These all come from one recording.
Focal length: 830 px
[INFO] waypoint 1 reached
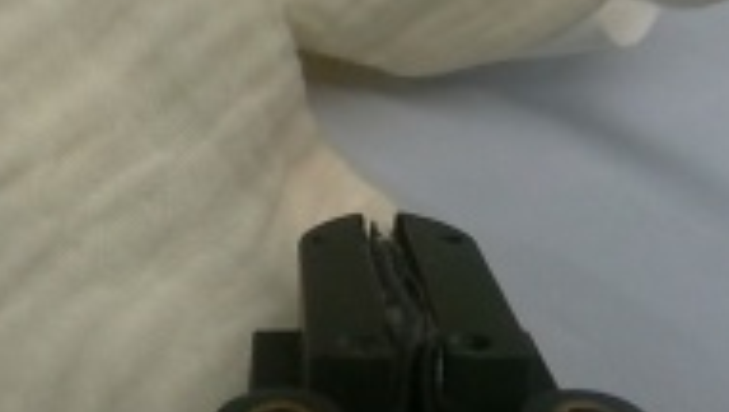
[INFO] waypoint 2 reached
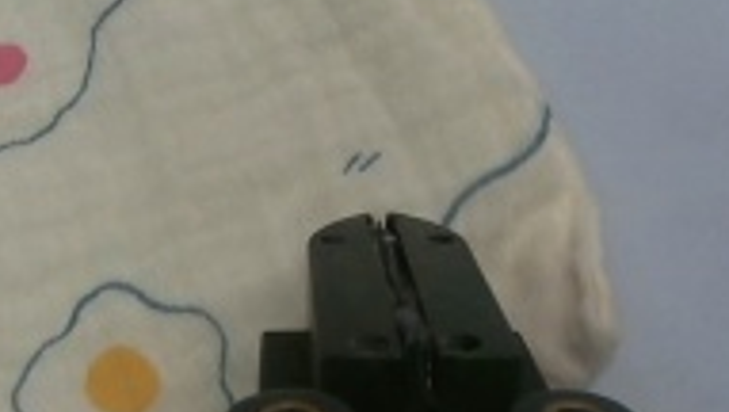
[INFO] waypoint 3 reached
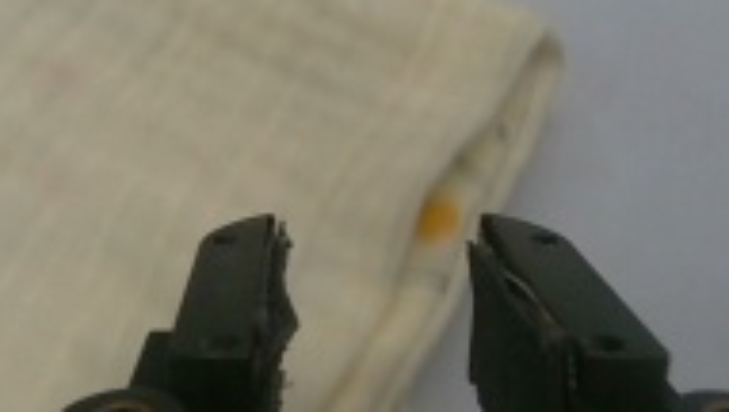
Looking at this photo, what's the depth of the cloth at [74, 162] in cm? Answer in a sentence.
Seen from the camera, the cloth at [74, 162] lies at a depth of 17.9 cm.
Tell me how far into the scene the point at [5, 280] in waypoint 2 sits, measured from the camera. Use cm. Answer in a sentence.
From where the picture was taken, the point at [5, 280] in waypoint 2 is about 9.3 cm away.
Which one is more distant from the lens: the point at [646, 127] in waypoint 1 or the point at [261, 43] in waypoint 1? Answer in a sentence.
Of the point at [646, 127] in waypoint 1 and the point at [261, 43] in waypoint 1, the one sitting further away is the point at [646, 127] in waypoint 1.
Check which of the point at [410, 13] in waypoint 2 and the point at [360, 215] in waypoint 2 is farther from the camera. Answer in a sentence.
Of the point at [410, 13] in waypoint 2 and the point at [360, 215] in waypoint 2, the one with the larger depth is the point at [410, 13] in waypoint 2.
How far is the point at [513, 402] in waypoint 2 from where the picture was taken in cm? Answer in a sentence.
The point at [513, 402] in waypoint 2 sits 7.5 cm from the camera.
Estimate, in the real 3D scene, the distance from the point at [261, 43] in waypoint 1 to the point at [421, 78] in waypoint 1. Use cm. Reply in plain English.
Straight-line distance, the point at [261, 43] in waypoint 1 to the point at [421, 78] in waypoint 1: 4.3 cm.
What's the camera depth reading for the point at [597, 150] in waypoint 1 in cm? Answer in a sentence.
Judging by eye, the point at [597, 150] in waypoint 1 is 15.3 cm from the camera.
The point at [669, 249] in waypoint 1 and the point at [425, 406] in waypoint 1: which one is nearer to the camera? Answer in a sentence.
Depth-wise, of the point at [669, 249] in waypoint 1 and the point at [425, 406] in waypoint 1, the nearer is the point at [425, 406] in waypoint 1.
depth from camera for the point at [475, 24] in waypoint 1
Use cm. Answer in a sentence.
The camera depth at the point at [475, 24] in waypoint 1 is 14.8 cm.
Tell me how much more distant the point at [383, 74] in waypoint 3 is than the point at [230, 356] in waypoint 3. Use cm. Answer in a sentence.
Taking the point at [230, 356] in waypoint 3 as the reference, the point at [383, 74] in waypoint 3 is farther away by 11.5 cm.
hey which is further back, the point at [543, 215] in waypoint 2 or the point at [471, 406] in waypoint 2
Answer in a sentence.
Between the point at [543, 215] in waypoint 2 and the point at [471, 406] in waypoint 2, the more distant from the lens is the point at [543, 215] in waypoint 2.
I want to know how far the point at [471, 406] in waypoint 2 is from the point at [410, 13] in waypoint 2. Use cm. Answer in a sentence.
The point at [410, 13] in waypoint 2 lies at a distance from the point at [471, 406] in waypoint 2 of about 6.3 cm.
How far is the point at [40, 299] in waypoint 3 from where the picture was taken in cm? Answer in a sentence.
The z-distance from the camera to the point at [40, 299] in waypoint 3 is 16.3 cm.
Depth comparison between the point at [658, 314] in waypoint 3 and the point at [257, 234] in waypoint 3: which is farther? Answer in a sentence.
Between the point at [658, 314] in waypoint 3 and the point at [257, 234] in waypoint 3, the greater distance from the camera belongs to the point at [658, 314] in waypoint 3.
